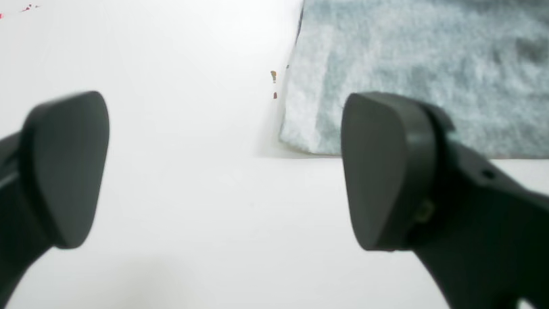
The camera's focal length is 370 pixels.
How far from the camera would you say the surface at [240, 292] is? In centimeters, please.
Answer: 19.3
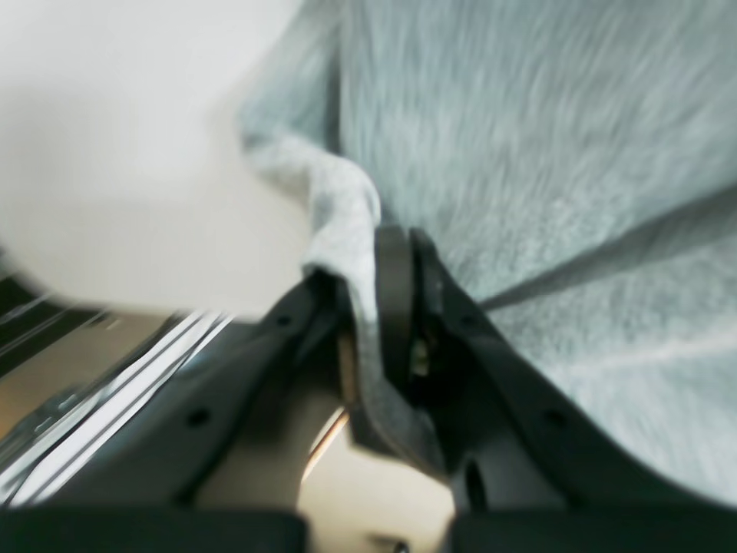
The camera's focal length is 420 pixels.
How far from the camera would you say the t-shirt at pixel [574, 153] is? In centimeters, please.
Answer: 12.2
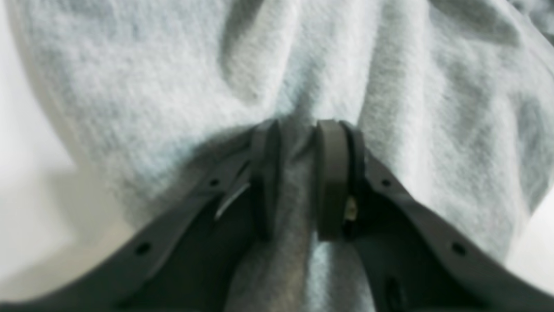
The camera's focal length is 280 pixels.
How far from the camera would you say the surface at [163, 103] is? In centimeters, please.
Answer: 9.9
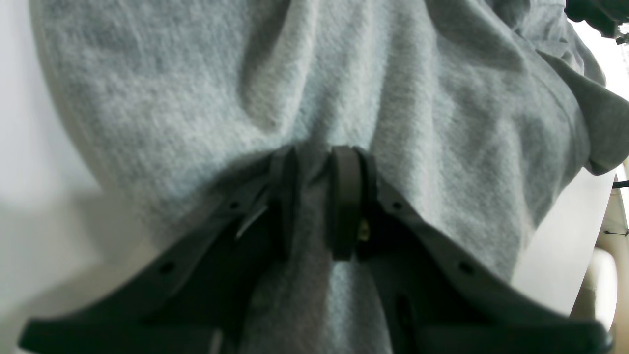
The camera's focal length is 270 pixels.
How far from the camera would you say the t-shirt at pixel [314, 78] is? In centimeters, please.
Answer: 11.2
